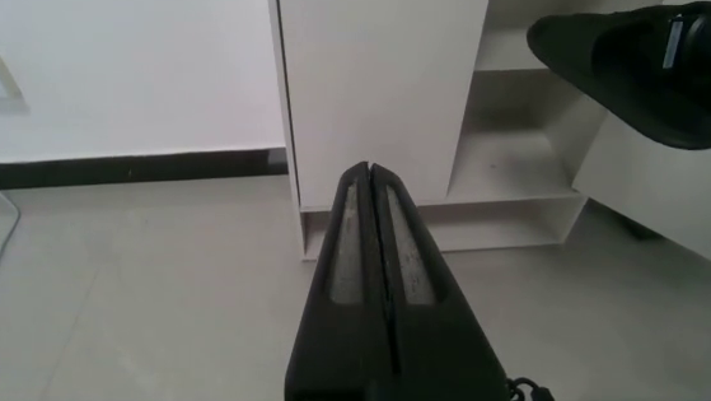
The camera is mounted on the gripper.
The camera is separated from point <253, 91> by 735 millimetres.
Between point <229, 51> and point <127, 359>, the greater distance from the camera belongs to point <229, 51>.
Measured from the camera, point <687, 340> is 625 millimetres away.
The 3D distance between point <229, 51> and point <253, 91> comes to 79 millimetres.
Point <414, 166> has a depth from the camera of 581 millimetres.
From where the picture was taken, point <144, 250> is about 699 millimetres away.
